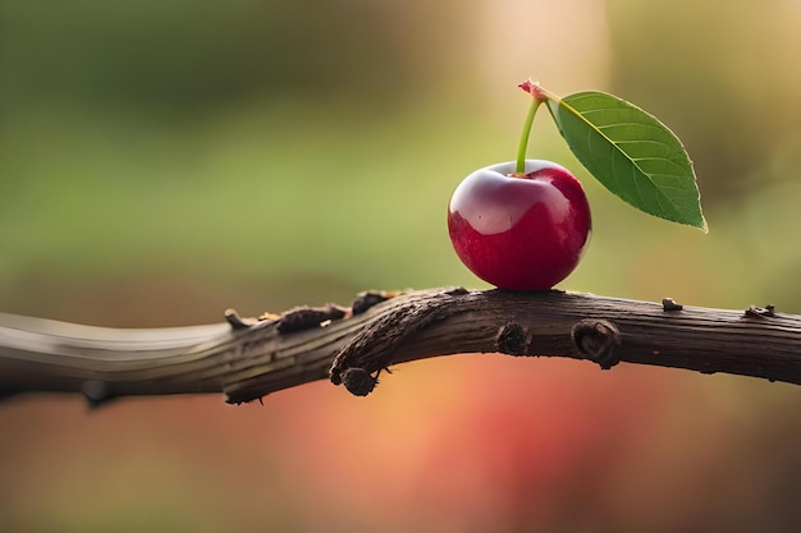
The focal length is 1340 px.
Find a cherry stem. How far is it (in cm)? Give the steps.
Pixel: (525, 137)
Endpoints: (517, 174), (535, 96)
Size in pixels = sqrt((535 - 517)^2 + (174 - 96)^2) = 80 px
True size ≈ 1.4 cm
Distance from the camera = focal length * true size / size in pixels = 1340 * 1.4 / 80 = 23.4 cm
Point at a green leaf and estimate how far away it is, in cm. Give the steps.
Pixel: (631, 155)
Endpoints: (549, 97), (705, 220)
Size in pixels = sqrt((705 - 549)^2 + (220 - 97)^2) = 199 px
True size ≈ 3.5 cm
Distance from the camera = focal length * true size / size in pixels = 1340 * 3.5 / 199 = 23.6 cm
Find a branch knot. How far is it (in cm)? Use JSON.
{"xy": [596, 341], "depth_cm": 21.5}
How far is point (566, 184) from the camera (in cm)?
23.7
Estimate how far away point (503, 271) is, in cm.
23.4
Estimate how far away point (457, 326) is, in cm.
23.1
